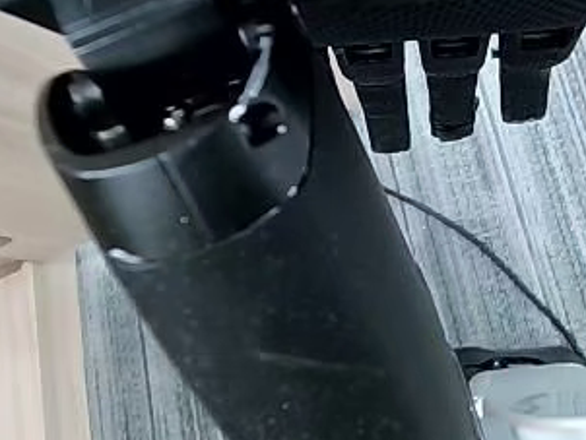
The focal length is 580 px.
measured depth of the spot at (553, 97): 598 millimetres
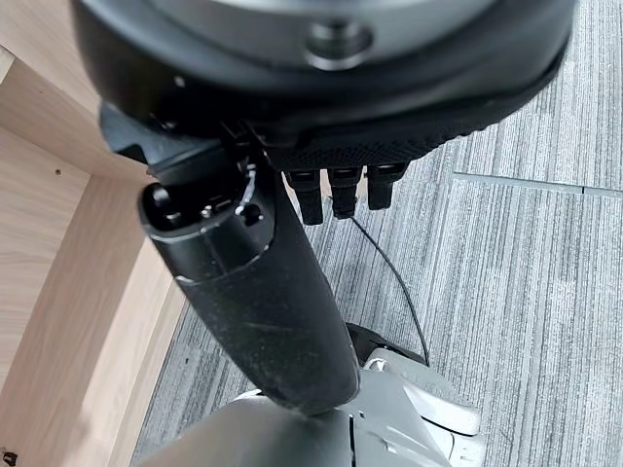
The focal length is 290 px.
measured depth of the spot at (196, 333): 672 millimetres
